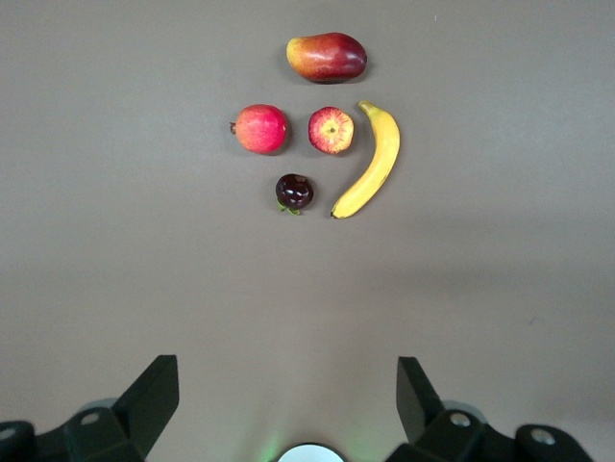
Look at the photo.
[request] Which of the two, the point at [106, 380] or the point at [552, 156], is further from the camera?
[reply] The point at [106, 380]
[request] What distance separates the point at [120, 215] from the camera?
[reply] 66.4 centimetres
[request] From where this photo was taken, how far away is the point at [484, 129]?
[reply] 59.5 centimetres
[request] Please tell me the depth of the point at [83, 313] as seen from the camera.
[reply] 70.3 centimetres
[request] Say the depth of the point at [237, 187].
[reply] 64.1 centimetres
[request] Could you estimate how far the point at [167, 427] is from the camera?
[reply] 73.6 centimetres
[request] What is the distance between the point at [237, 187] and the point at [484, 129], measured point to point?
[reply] 41.7 centimetres
